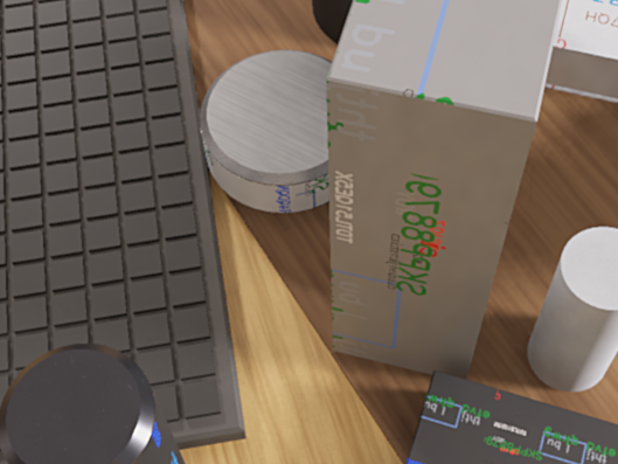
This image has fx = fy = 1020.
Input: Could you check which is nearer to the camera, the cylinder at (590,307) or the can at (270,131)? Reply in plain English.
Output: Should be the cylinder.
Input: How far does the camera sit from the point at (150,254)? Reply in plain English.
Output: Depth: 50.3 centimetres.
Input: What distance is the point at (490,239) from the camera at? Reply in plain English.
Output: Depth: 36.4 centimetres.
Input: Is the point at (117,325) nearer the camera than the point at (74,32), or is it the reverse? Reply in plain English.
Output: Looks like the point at (117,325).
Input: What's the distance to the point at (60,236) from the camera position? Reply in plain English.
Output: Roughly 50.9 centimetres from the viewpoint.
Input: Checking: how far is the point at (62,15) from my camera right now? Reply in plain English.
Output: 58.3 centimetres from the camera.
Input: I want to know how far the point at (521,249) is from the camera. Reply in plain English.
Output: Roughly 51.4 centimetres from the viewpoint.
